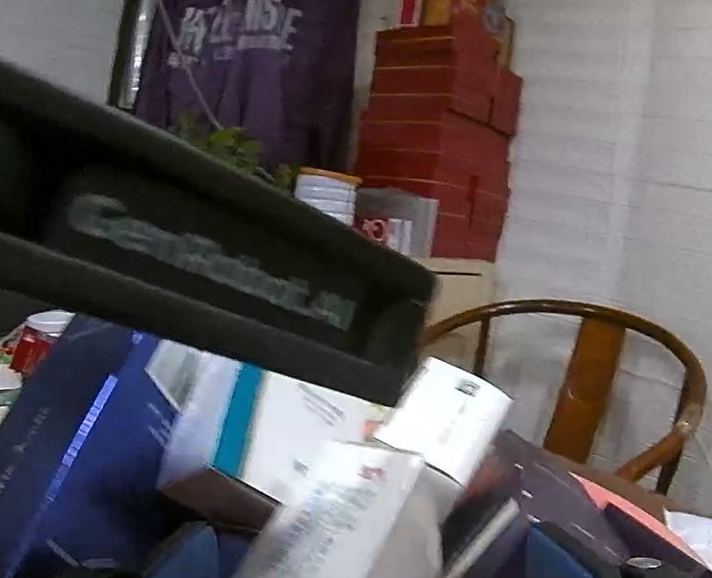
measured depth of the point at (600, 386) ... 1325mm
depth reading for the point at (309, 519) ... 149mm
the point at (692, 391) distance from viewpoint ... 1051mm
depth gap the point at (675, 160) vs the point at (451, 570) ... 1134mm
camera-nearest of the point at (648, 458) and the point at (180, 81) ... The point at (648, 458)
